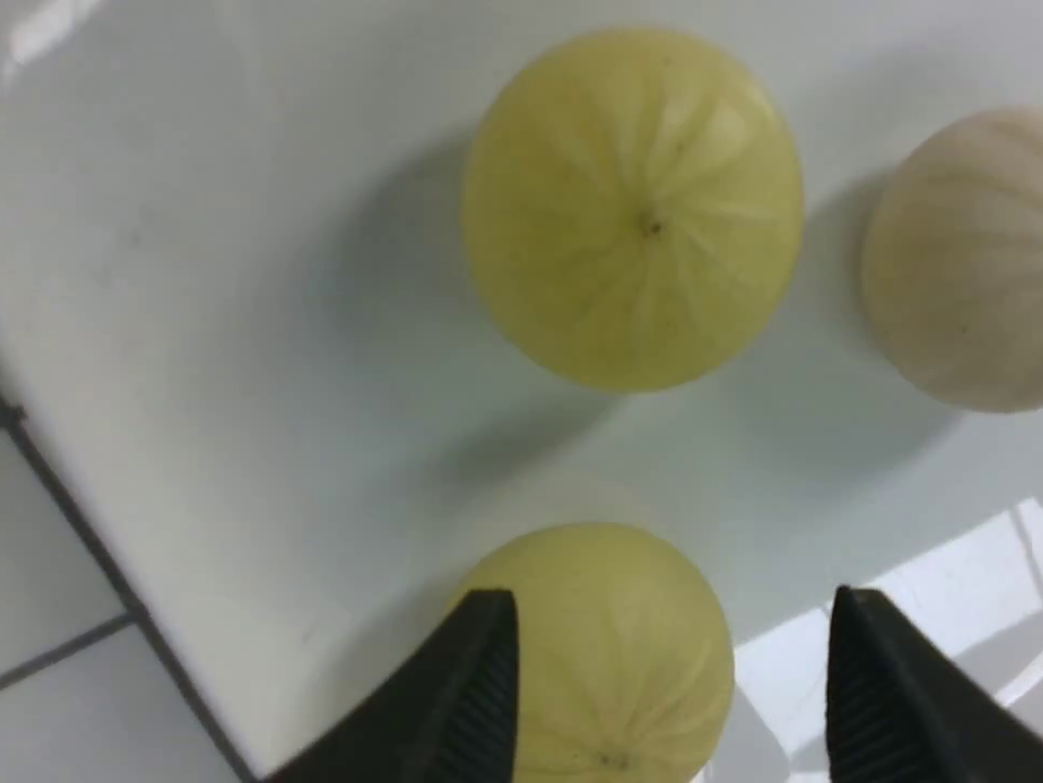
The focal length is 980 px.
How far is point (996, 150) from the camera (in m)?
0.156
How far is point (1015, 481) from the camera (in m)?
0.205
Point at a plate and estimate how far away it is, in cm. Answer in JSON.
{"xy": [209, 272], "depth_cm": 16.1}
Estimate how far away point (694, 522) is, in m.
0.190
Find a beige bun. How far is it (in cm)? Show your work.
Location: (1007, 255)
Opposite edges: (1008, 108), (1008, 412)
Size in the image = 412 - 108 = 304 px
Physical size ~ 5.1 cm
Depth = focal length * physical size / size in the image = 980 * 5.1 / 304 = 16.4 cm
